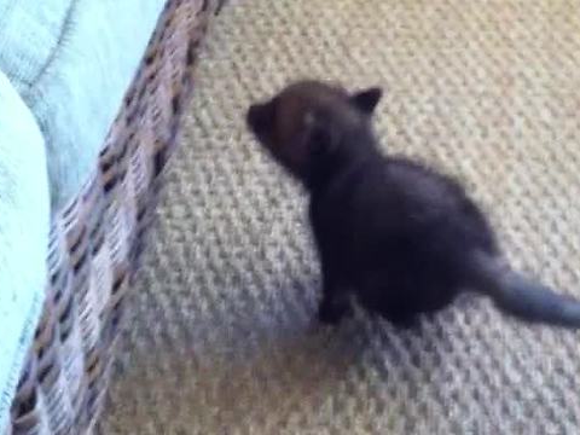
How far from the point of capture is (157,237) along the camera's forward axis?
133cm

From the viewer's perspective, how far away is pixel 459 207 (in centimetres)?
111

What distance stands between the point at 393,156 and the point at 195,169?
266 millimetres

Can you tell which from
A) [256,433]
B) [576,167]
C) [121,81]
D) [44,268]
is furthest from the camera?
[576,167]

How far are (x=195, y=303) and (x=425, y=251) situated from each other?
0.29m

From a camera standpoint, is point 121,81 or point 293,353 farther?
point 293,353

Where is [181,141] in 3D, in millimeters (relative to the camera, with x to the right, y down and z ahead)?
(-127, -89, 1443)

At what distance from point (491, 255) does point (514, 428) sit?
17cm

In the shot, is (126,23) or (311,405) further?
(311,405)

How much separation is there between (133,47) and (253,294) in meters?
0.42

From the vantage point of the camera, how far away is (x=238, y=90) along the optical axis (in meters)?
1.51

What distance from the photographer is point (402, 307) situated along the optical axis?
45.8 inches

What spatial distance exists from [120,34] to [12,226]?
0.25 meters

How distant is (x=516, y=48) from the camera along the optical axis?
1.58 metres

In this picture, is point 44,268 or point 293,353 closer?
point 44,268

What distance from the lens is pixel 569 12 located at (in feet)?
5.38

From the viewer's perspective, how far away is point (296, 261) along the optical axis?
1.31 m

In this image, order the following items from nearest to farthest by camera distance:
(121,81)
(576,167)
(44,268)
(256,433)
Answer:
(44,268) → (121,81) → (256,433) → (576,167)

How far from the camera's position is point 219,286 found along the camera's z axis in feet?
4.19

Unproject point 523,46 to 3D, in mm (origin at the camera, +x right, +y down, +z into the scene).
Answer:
(304, -222, 1587)

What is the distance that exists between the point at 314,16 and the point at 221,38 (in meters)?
0.13

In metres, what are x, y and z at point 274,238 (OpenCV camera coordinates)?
(-0.02, 0.02, 1.33)

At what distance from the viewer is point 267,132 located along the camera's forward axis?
47.7 inches
